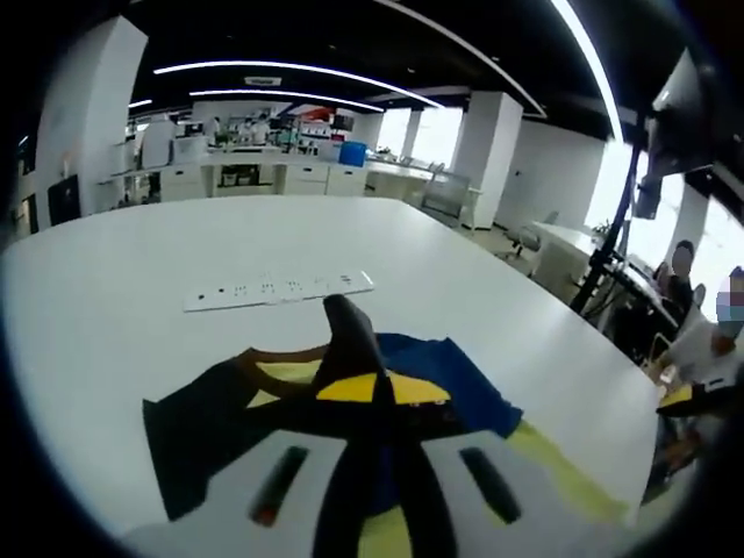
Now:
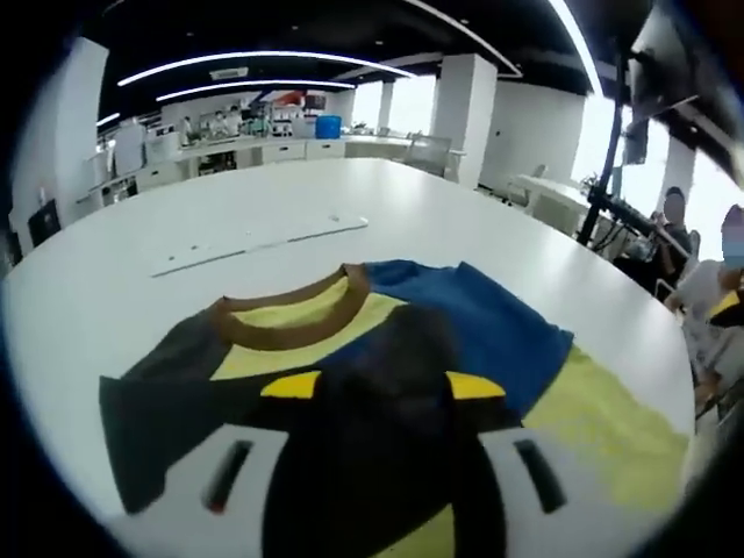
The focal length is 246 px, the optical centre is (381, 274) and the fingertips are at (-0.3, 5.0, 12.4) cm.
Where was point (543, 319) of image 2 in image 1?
[500, 396]
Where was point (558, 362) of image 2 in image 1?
[505, 432]
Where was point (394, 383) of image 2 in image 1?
[376, 434]
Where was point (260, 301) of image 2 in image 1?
[282, 356]
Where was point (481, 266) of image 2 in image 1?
[466, 340]
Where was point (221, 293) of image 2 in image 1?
[248, 344]
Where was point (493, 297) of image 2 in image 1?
[465, 373]
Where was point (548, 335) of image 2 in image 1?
[502, 410]
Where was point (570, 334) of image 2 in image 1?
[519, 411]
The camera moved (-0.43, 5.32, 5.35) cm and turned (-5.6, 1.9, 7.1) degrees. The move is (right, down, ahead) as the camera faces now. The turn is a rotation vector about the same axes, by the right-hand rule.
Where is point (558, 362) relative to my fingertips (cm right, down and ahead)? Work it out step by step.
Match in image 1: (505, 432)
Lens distortion: noticeable, but triangulation still works here
Without the rotation = (505, 432) rotated by (5.6, -1.9, -7.1) degrees = (505, 383)
Disparity in x = 505 - 558 = -53 px
Pixels from centre = 505 - 381 = 124 px
Depth = (focal length * move right - pixels from centre * move ahead) / disparity = (246 * (-0.43) - 124 * 5.35) / (-53) = (-105.78 - 663.4) / (-53) = -769.18 / (-53) = 14.5 cm
Right of the camera ~ 13.7 cm
Down from the camera ~ 6.8 cm
From the fingertips = (right, down, depth) - fingertips = (13.7, 6.8, 14.5) - (-0.3, 5.0, 12.4) = (14.0, 1.8, 2.1) cm
Between the fingers? no
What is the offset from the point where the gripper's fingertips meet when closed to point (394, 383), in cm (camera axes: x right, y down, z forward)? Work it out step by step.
Match in image 1: (376, 434)
Lens distortion: too large to triangulate
Depth by eye ~ 13.2 cm
Right of the camera ~ 0.8 cm
Down from the camera ~ 6.2 cm
From the fingertips = (right, down, depth) - fingertips = (0.8, 6.2, 13.2) - (-0.3, 5.0, 12.4) = (1.1, 1.2, 0.8) cm
Between the fingers? maybe
